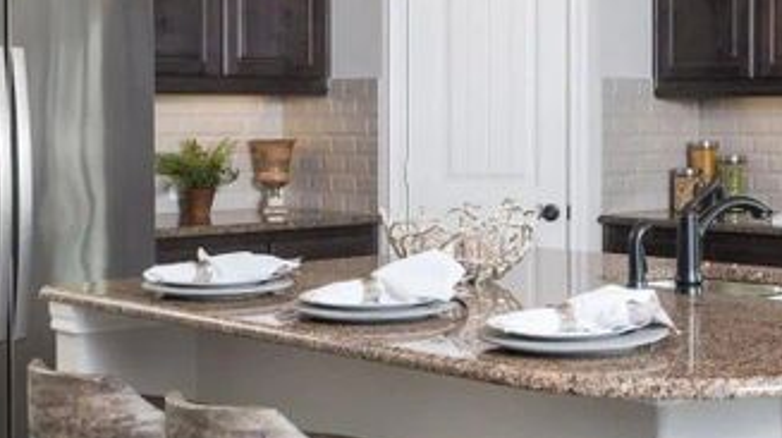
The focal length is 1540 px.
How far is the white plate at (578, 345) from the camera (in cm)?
244.7
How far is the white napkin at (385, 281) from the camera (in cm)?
294.7
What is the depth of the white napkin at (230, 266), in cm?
329.2
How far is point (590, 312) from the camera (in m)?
2.545
